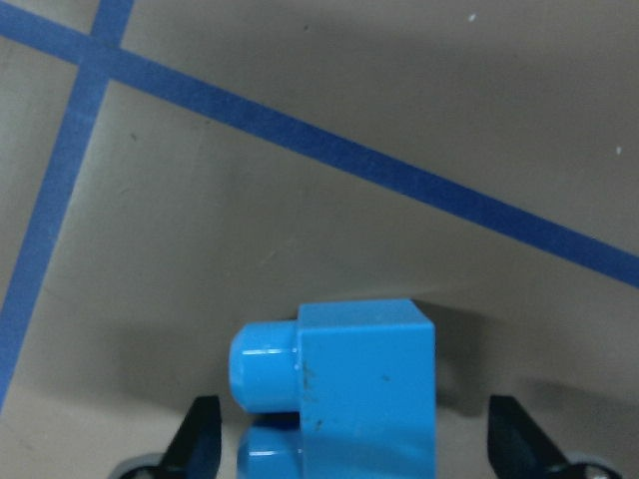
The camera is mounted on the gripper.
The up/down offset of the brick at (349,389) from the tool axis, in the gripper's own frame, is 24mm up.
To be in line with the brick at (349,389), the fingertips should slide 5mm to the left.
